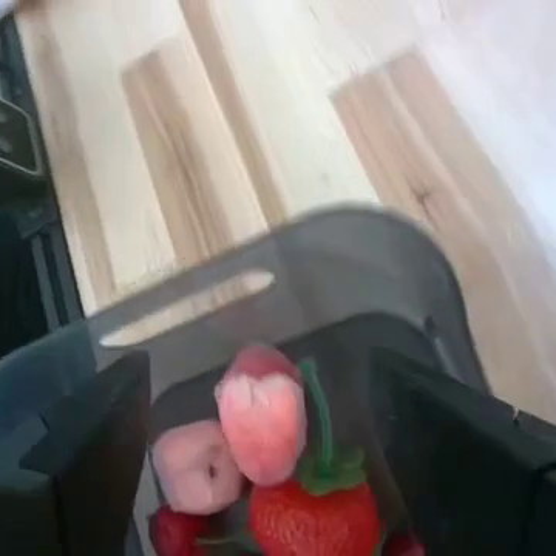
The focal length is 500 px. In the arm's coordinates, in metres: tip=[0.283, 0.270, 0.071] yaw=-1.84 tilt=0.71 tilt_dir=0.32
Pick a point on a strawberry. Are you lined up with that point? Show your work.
Strawberry: at (300, 519)
Where the gripper would land if lowered vertically: (338, 375)
Error right in the picture ≈ -0.006 m
Error up in the picture ≈ -0.042 m
Picture right, in the arm's axes = (cos(yaw), sin(yaw)) = (cos(-1.84), sin(-1.84)) = (-0.266, -0.964)
Picture up, in the arm's axes = (-sin(yaw), cos(yaw)) = (0.964, -0.266)
Move = error right × picture right + error up × picture up = -0.006 × (-0.266, -0.964) + (-0.042) × (0.964, -0.266) = (-0.039, 0.017) m
Target = tip + move = (0.283, 0.270) + (-0.039, 0.017) = (0.244, 0.287) m
Length of the move = √((-0.039)² + 0.017²) = 0.043 m
Lined up (within 0.02 m)? 0.043 ≥ 0.02, so no
